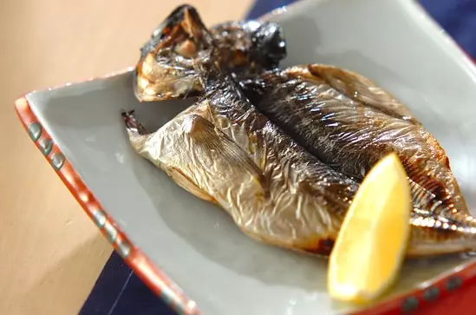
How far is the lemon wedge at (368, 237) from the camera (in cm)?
108.5
